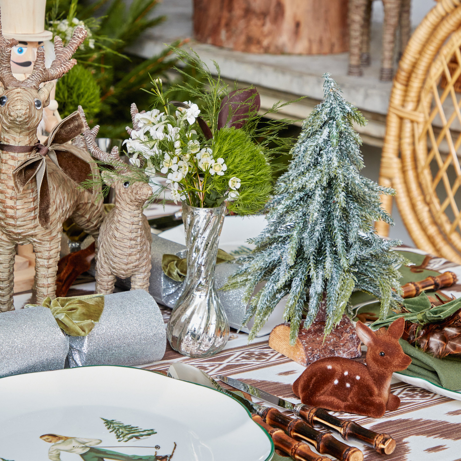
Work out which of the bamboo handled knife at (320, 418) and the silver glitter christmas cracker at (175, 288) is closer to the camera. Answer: the bamboo handled knife
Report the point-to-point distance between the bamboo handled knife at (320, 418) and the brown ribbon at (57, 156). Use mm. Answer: About 359 millimeters.
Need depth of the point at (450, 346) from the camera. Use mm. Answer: About 830 millimeters.
